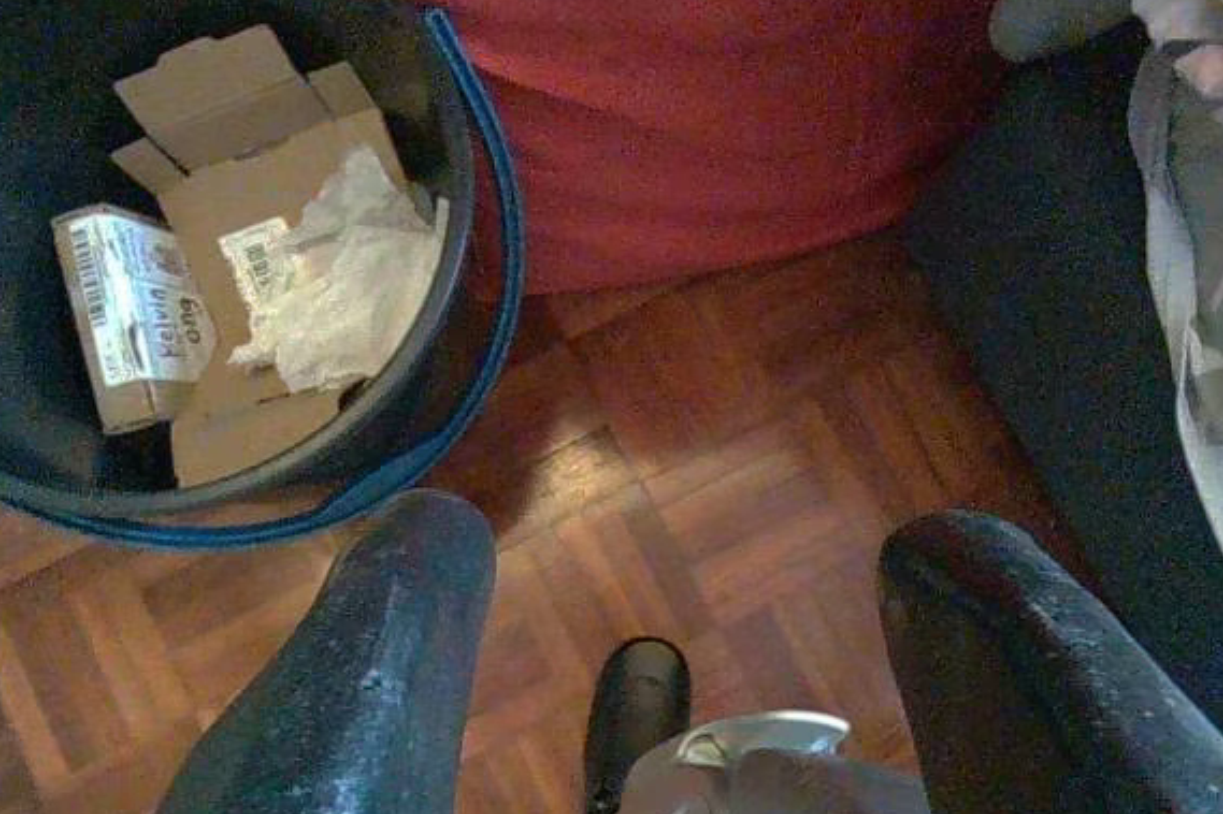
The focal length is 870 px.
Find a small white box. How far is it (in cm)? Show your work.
Position in the image: (134, 312)
Opposite edges: (114, 207), (168, 419)
Apparent size = sqrt((168 - 114)**2 + (419 - 207)**2) = 219 px
Real size ~ 12.5 cm
Depth = focal length * real size / apparent size = 870 * 12.5 / 219 = 49.7 cm
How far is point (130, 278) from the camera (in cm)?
49.9
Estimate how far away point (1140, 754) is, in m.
0.061
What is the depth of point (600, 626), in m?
0.644
